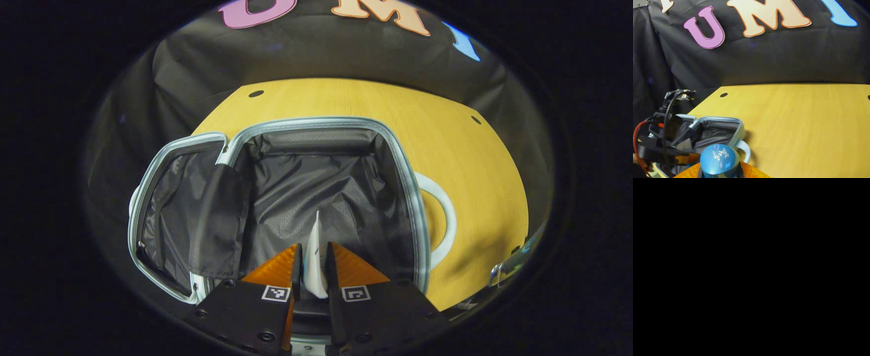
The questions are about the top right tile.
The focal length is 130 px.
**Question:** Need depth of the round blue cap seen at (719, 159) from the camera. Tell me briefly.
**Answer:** Depth: 92 mm.

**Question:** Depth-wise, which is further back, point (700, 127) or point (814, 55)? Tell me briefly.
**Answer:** Point (814, 55), I'd say.

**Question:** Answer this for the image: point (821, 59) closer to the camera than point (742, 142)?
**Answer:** No

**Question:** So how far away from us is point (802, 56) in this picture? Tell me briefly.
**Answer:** Around 630 mm.

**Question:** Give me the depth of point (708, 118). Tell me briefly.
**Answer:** Roughly 499 mm.

